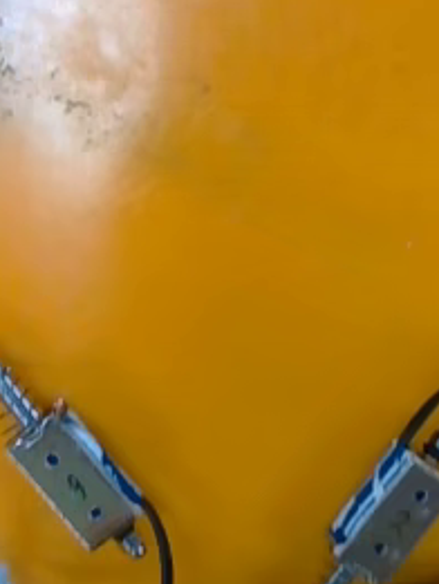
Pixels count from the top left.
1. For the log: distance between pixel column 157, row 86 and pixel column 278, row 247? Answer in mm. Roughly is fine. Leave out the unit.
45
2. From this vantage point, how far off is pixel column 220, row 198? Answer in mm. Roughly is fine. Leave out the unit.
200
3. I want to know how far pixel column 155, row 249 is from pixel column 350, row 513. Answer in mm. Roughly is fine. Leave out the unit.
77
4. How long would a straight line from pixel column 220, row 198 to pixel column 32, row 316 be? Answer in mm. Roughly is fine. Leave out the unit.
51
